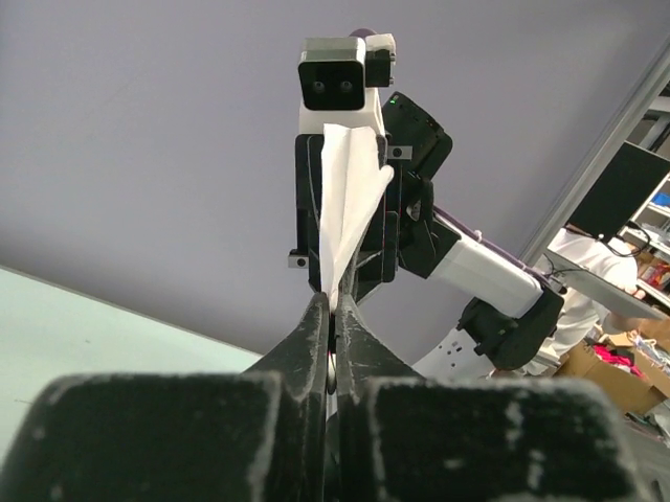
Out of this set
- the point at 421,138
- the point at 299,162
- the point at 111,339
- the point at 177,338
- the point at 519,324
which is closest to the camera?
the point at 299,162

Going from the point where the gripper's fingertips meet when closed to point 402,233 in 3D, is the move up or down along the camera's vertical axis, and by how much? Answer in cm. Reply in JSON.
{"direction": "up", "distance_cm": 3.6}

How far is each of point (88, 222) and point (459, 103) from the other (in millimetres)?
726

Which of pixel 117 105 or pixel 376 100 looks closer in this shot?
pixel 376 100

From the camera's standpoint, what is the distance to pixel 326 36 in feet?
2.177

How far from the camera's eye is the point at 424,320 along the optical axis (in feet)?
3.055

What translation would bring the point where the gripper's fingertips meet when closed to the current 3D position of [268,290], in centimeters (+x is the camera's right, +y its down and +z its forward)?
(-14.5, 5.8, 71.0)

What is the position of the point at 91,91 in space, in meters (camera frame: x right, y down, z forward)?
(-0.417, -0.275, 0.684)

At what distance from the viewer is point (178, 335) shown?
2.602 feet

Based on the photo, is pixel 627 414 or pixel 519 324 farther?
pixel 627 414

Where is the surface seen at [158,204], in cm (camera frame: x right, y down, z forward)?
(-34.1, -9.4, 77.2)

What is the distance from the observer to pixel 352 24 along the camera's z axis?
65.7 cm

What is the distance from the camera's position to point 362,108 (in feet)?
0.914

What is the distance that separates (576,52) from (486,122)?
7.13 inches

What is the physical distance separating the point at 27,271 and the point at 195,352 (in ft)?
1.276

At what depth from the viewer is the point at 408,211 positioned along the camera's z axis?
0.373m

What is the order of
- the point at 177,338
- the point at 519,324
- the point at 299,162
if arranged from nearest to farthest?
the point at 299,162 < the point at 519,324 < the point at 177,338

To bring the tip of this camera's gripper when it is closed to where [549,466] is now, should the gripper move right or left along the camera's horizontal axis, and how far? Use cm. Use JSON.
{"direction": "right", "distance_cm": 1.8}

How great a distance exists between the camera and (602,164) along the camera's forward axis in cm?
76.7

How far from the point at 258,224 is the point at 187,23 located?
35.5 cm

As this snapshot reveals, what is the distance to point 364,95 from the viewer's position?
0.887 feet

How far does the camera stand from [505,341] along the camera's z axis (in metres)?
0.531

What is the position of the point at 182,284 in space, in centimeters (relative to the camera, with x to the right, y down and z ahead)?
(-32.3, 6.4, 84.4)

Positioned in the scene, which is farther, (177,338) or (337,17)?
(177,338)

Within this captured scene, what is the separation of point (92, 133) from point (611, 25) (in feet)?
2.966

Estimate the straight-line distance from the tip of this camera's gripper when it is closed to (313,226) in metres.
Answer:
0.142

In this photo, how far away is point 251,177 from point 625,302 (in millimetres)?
906
